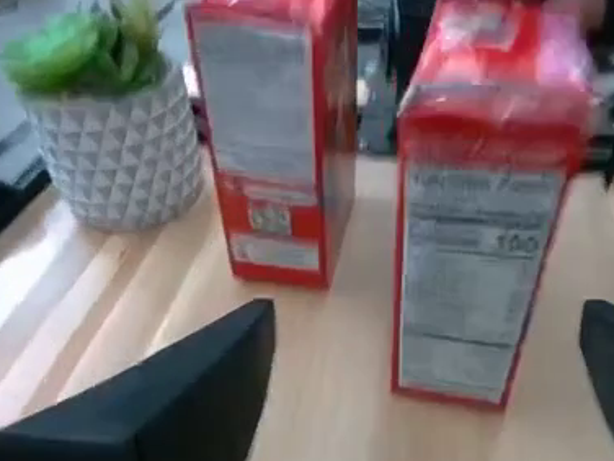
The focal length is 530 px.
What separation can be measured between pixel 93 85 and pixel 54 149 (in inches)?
2.46

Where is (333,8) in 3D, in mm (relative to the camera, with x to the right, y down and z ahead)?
(9, -72, 172)

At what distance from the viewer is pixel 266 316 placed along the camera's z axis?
0.332 ft

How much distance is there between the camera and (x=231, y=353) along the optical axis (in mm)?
83

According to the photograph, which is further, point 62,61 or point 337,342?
point 62,61

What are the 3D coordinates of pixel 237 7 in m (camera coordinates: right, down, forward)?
(-0.020, -0.067, 0.164)

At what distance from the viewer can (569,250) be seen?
0.795ft

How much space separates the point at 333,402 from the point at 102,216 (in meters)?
0.376

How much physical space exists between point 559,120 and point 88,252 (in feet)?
1.530

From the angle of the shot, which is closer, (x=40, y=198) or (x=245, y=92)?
(x=245, y=92)

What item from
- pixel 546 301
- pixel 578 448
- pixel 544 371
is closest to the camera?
pixel 578 448

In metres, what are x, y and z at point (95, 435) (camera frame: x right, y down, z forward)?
(-0.021, 0.021, 0.058)

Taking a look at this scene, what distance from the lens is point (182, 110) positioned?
490 mm

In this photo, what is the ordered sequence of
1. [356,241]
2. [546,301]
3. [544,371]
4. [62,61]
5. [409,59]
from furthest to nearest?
[409,59] → [62,61] → [356,241] → [546,301] → [544,371]

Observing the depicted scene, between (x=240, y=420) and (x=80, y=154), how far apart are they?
42.2 centimetres

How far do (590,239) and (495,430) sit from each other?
121 millimetres

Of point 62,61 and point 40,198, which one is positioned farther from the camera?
point 40,198

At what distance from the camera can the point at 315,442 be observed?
0.185 metres

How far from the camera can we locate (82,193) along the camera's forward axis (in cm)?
49.5

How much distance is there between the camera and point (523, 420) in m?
0.180

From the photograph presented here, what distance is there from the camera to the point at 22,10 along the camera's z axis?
12.504 feet

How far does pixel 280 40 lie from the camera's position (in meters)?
0.162

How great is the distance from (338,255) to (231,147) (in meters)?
0.083
